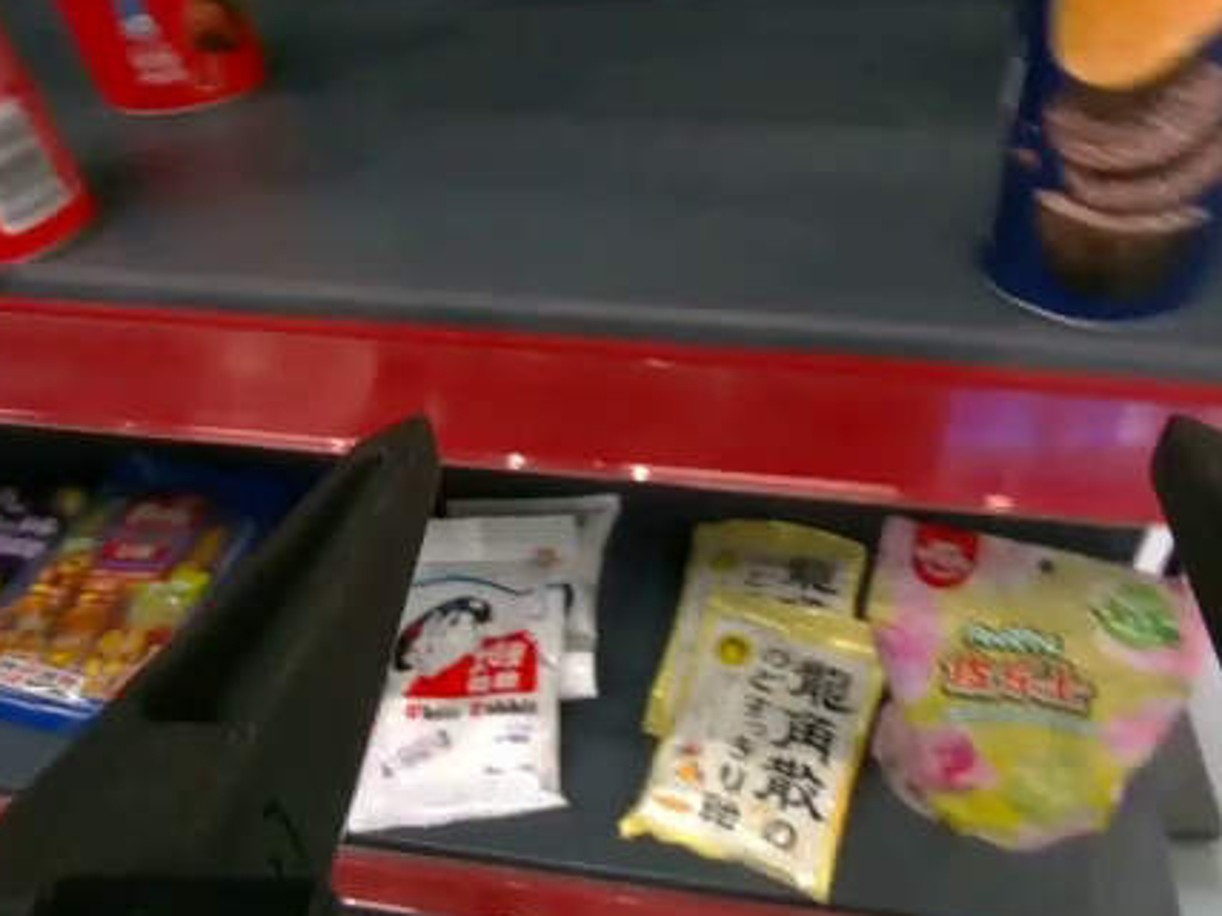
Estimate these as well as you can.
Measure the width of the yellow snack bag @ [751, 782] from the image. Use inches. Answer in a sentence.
The width across the yellow snack bag @ [751, 782] works out to 4.7 in.
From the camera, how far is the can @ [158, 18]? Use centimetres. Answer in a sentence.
Relative to the camera, the can @ [158, 18] sits at a depth of 36.6 cm.
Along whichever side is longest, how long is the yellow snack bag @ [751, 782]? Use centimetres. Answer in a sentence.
The maximum extent of the yellow snack bag @ [751, 782] is roughly 18.9 cm.
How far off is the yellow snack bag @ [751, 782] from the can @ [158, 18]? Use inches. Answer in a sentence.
The segment joining the can @ [158, 18] and the yellow snack bag @ [751, 782] has a length of 19.8 in.
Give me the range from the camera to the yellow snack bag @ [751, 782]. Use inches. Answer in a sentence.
From where the picture was taken, the yellow snack bag @ [751, 782] is about 23.7 in away.
